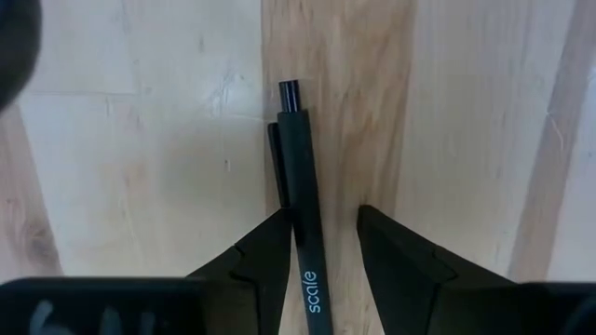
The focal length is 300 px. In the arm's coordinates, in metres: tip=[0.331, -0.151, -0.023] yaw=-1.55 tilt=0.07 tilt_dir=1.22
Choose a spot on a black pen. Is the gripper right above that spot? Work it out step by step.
Black pen: pixel (303, 186)
Going straight down, the gripper lands at: (327, 223)
Gap right in the picture ≈ -0.008 m
Gap up in the picture ≈ 0.022 m
Picture right, in the arm's axes = (cos(yaw), sin(yaw)) = (cos(-1.55), sin(-1.55)) = (0.021, -1.000)
Picture up, in the arm's axes = (-sin(yaw), cos(yaw)) = (1.000, 0.021)
Move = gap right × picture right + gap up × picture up = -0.008 × (0.021, -1.000) + 0.022 × (1.000, 0.021) = (0.022, 0.008) m
New position = tip + move = (0.331, -0.151) + (0.022, 0.008) = (0.353, -0.143) m
Length of the move = √(0.022² + 0.008²) = 0.023 m
Lined up (within 0.02 m)? 0.023 ≥ 0.02, so no
